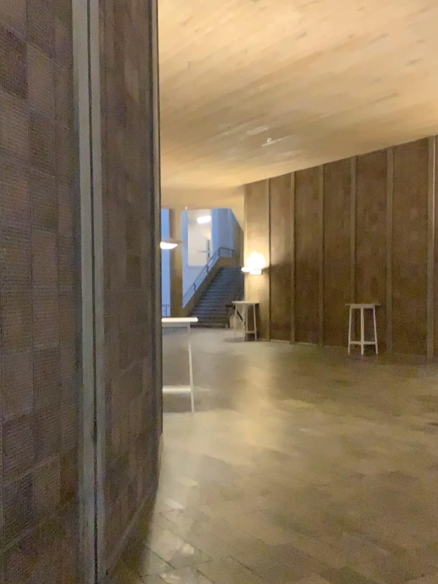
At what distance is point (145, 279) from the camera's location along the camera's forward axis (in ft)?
15.7

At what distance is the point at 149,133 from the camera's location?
4825 millimetres

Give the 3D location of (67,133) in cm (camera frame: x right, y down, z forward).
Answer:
(-70, -74, 325)

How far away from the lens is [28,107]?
9.35 feet

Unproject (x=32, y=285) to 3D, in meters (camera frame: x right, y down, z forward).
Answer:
(-0.77, -0.03, 2.85)

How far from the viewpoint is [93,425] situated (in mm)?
3475

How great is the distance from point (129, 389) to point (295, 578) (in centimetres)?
164

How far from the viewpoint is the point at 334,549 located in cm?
399

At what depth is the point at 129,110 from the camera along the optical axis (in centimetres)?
464

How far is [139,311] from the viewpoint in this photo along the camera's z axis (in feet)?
15.4

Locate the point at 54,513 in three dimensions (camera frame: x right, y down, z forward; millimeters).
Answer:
(-740, 998, 3092)

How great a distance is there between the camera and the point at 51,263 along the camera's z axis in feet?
10.1

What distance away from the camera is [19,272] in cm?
274
